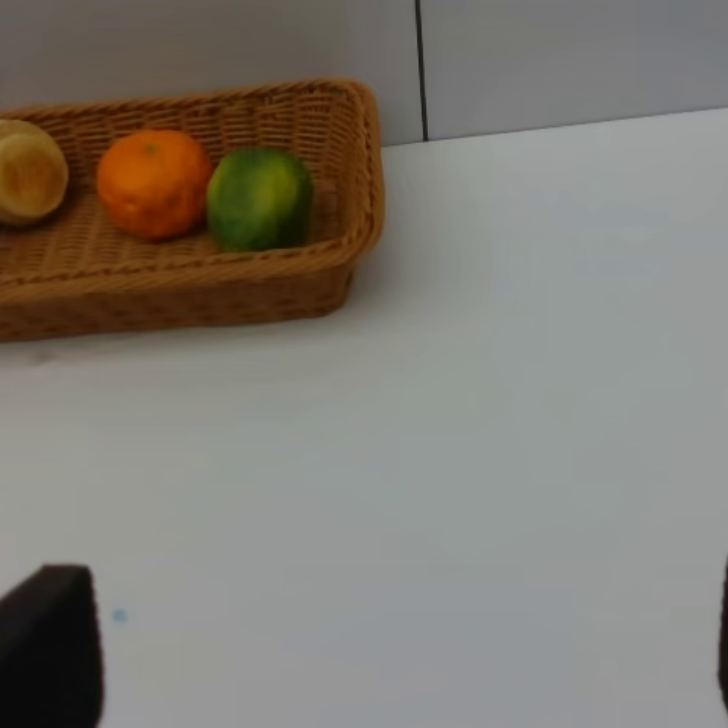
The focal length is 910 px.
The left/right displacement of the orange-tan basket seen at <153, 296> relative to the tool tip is 13.1 centimetres to the left.
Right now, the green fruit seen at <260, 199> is 44.4 centimetres from the gripper tips.
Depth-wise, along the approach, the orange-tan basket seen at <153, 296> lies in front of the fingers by 40.1 centimetres.
